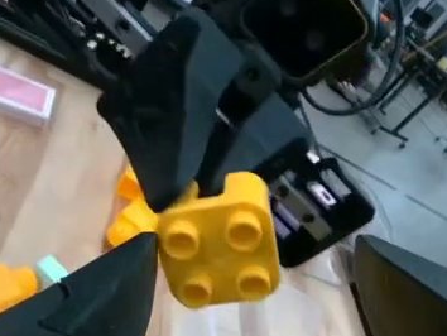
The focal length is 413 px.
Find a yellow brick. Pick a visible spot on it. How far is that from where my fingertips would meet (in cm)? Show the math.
Where the fingertips would meet: pixel (257, 250), depth ≈ 10.9 cm
Yellow brick: pixel (217, 235), depth ≈ 10.9 cm
Ahead = object depth − fingertip depth = 10.9 − 10.9 = 0.0 cm
Right of the fingertips ≈ -1.1 cm
Down from the fingertips ≈ -0.4 cm
Total distance = √(ahead² + right² + down²) = √(0.0² + (-1.1)² + (-0.4)²) = 1.2 cm
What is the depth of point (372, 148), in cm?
440.7
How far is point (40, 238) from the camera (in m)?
0.397
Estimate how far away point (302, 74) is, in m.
0.195
